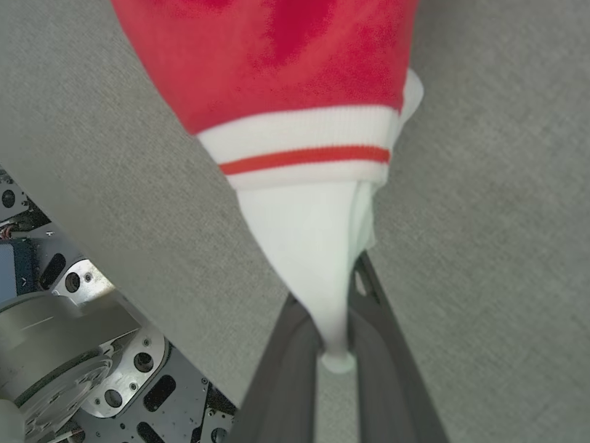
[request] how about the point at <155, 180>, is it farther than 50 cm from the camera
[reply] nope
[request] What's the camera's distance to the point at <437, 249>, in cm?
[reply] 15.8 cm
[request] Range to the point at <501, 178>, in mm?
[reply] 148 mm
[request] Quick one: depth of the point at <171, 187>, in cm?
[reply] 19.7 cm
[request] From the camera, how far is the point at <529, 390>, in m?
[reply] 0.151 m
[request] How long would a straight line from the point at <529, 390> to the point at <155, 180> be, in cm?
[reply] 21.6 cm
